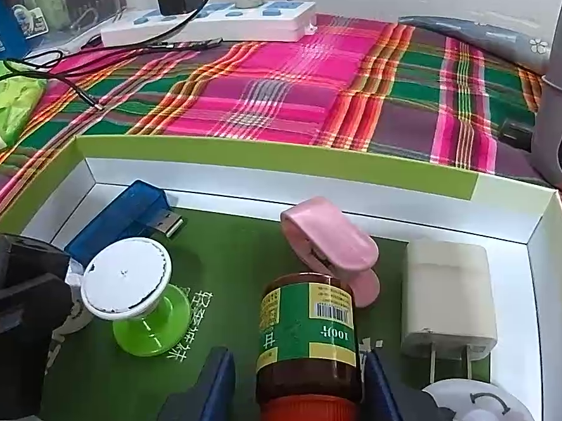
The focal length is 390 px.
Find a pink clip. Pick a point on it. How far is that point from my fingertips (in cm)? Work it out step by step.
Where the fingertips would meet: at (299, 368), depth: about 12.9 cm
Pink clip: at (321, 234), depth: about 14.0 cm
Forward = object depth - fingertip depth = 14.0 - 12.9 = 1.1 cm
Right of the fingertips: about 0.8 cm
Down from the fingertips: about -4.6 cm
Straight-line distance = sqrt(forward^2 + right^2 + down^2) = sqrt(1.1^2 + 0.8^2 + (-4.6)^2) = 4.8 cm
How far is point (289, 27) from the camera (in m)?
0.320
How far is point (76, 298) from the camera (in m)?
0.122
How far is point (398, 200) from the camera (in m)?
0.163
